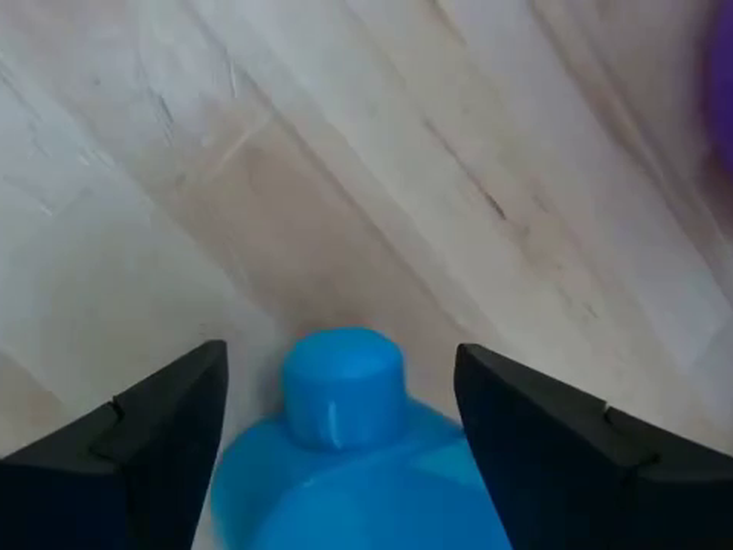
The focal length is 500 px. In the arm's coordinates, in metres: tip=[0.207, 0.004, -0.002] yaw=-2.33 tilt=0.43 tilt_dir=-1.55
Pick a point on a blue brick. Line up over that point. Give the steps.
Blue brick: at (341, 457)
Where the gripper would land: (344, 361)
Offset right in the image: about -0.004 m
Offset up in the image: about -0.018 m
Image right, in the arm's axes = (cos(yaw), sin(yaw)) = (cos(-2.33), sin(-2.33)) = (-0.688, -0.725)
Image up, in the arm's axes = (-sin(yaw), cos(yaw)) = (0.725, -0.688)
Move = offset right * image right + offset up * image up = -0.004 * (-0.688, -0.725) + (-0.018) * (0.725, -0.688) = (-0.010, 0.015) m
Goal = tip + move = (0.207, 0.004) + (-0.010, 0.015) = (0.197, 0.019) m
Length of the move = sqrt((-0.010)^2 + 0.015^2) = 0.018 m
Lined up before moving (within 0.02 m)? 0.018 < 0.02, so yes
